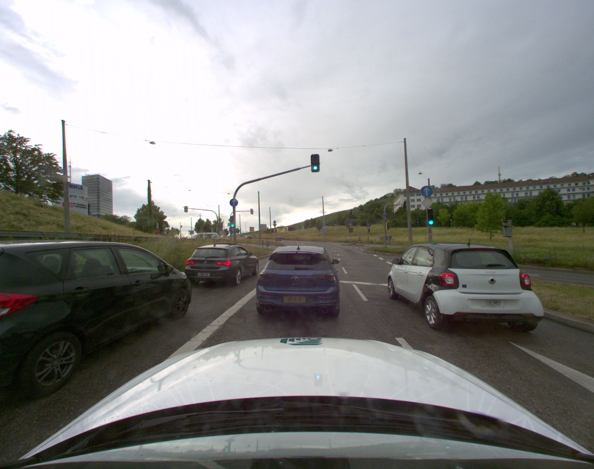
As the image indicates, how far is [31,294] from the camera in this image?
248 cm

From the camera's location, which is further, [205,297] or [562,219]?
[562,219]

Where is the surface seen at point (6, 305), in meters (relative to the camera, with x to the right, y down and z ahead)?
(-2.69, 0.65, 2.36)

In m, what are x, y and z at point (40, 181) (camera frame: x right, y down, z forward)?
(-36.91, -7.49, 37.01)

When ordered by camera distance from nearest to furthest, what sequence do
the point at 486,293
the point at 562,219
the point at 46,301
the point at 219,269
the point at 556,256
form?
the point at 46,301
the point at 486,293
the point at 219,269
the point at 556,256
the point at 562,219

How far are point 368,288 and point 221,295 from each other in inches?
181

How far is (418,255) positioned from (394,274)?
3.86 ft

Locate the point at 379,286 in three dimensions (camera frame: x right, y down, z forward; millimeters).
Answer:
(2914, 1796, 8902)

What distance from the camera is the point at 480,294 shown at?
412cm

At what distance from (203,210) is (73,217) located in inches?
633

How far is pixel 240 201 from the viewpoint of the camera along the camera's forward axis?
18572 millimetres

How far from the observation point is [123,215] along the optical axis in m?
67.3

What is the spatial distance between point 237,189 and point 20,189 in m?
38.3

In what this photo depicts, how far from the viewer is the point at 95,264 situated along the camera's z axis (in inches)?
143

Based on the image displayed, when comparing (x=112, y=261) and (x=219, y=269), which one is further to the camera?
(x=219, y=269)

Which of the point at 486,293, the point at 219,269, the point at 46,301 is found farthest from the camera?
the point at 219,269

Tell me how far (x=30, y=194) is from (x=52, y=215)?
1295cm

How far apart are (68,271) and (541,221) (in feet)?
314

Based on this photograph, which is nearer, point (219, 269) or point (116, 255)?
point (116, 255)

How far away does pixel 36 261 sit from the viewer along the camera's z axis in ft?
8.56

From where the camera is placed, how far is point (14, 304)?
239 cm

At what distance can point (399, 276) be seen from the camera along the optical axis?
246 inches

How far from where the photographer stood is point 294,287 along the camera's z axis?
16.0 ft
